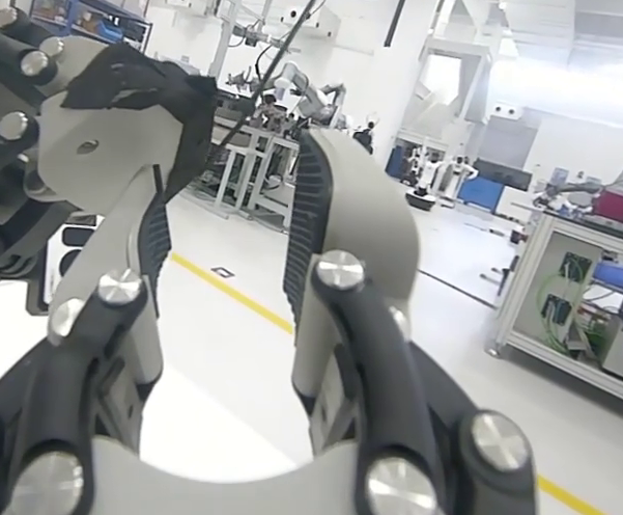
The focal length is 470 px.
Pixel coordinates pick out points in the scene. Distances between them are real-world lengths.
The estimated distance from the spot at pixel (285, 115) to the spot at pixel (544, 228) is 7.0 feet.
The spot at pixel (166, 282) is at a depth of 7.9 feet.
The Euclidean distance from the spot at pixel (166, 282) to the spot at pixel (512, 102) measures 19.2 feet.
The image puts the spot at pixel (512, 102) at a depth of 21.5 feet.
